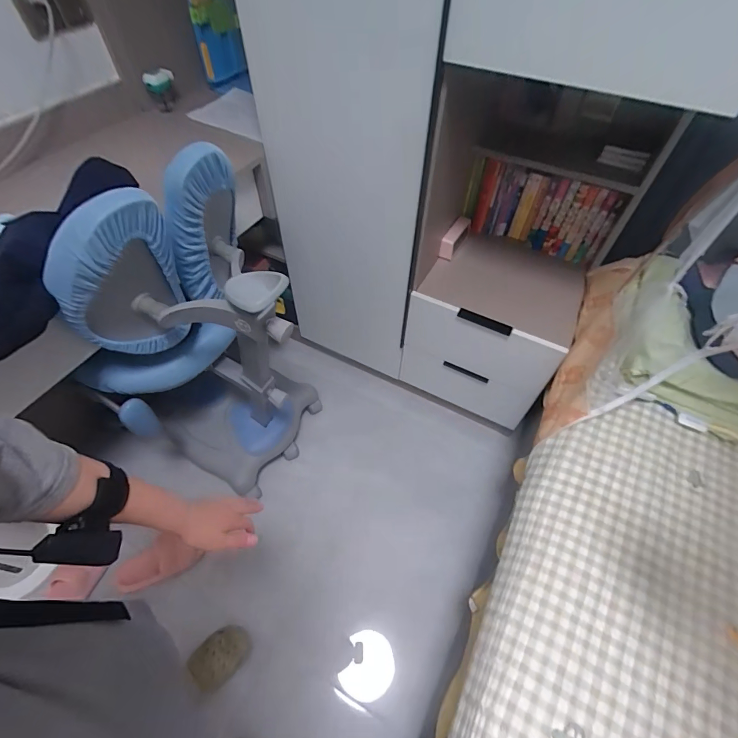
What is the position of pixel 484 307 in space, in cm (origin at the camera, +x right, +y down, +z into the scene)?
(35.0, -18.7, 117.2)

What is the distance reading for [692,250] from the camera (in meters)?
0.75

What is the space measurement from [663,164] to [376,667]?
2582 millimetres

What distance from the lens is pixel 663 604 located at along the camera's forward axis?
0.65m

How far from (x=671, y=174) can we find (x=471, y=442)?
0.91m

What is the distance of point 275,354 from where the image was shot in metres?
1.52

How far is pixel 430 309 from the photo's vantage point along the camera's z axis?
43.08 inches

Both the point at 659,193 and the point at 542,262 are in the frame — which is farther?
the point at 542,262

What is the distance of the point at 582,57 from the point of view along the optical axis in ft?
3.18

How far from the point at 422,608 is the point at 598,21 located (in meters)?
1.52

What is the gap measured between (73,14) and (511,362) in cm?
124.1

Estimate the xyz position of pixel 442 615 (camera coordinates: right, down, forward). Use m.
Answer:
(0.217, 0.731, 1.146)

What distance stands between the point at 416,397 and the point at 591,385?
63.2cm

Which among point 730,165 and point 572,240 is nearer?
point 730,165

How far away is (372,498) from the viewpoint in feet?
4.34

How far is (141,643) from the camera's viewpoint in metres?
0.59

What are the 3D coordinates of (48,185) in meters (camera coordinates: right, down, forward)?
(-0.712, -0.407, 0.858)

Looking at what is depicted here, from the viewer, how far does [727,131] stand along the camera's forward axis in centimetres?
77.3

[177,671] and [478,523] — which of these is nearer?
[177,671]

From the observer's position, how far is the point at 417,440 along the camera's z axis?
54.19 inches

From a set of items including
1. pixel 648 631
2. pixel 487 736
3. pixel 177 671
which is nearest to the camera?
pixel 487 736

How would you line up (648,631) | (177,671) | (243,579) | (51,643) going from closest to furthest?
1. (51,643)
2. (648,631)
3. (177,671)
4. (243,579)

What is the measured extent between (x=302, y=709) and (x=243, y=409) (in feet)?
2.72
